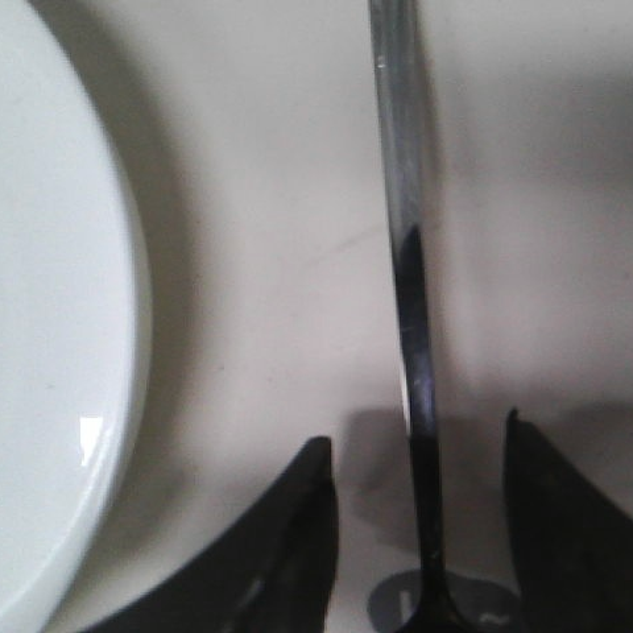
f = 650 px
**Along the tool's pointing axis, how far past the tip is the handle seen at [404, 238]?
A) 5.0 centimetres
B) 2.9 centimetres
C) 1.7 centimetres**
B

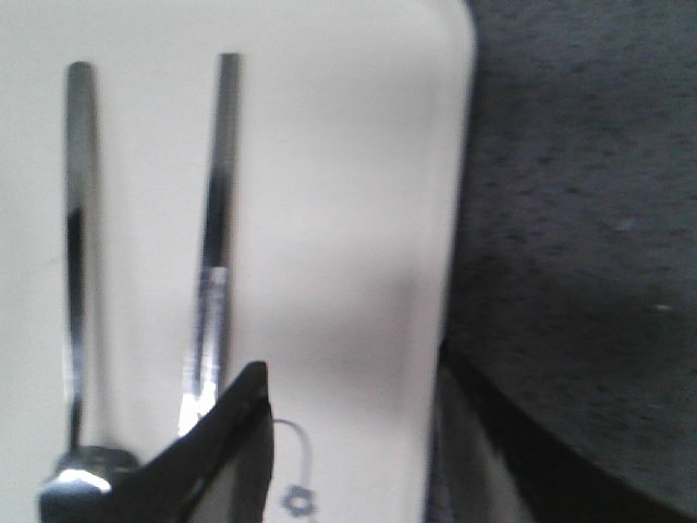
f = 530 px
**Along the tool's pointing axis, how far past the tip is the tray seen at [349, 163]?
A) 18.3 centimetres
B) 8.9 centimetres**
B

